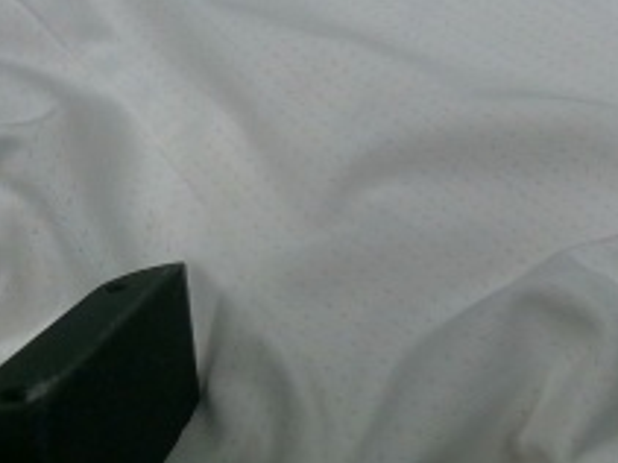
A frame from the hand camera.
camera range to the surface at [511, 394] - 0.102 meters
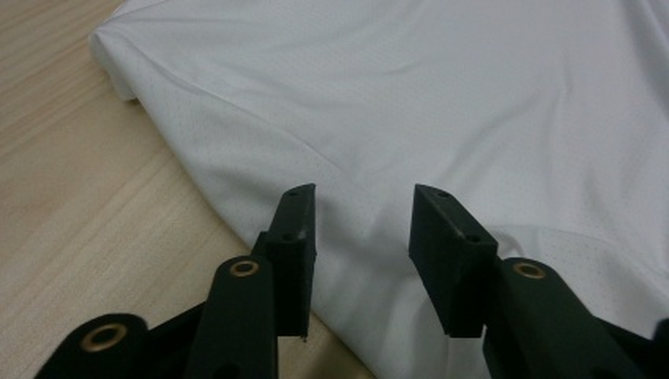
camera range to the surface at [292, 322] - 0.077 meters
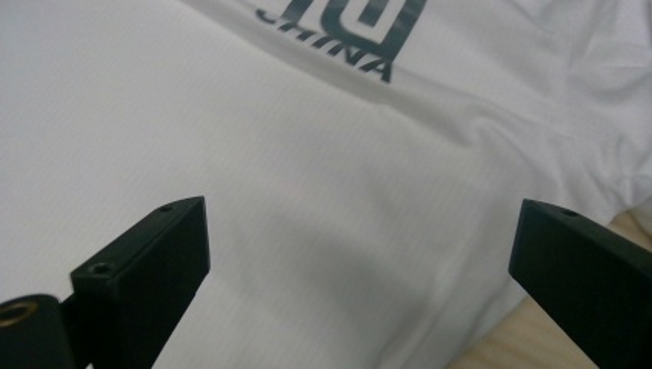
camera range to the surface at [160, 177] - 0.188 meters
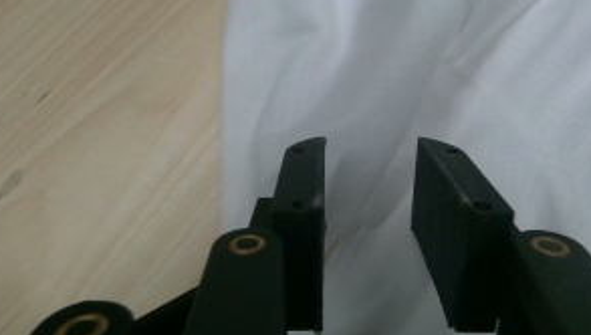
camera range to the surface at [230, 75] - 0.158 meters
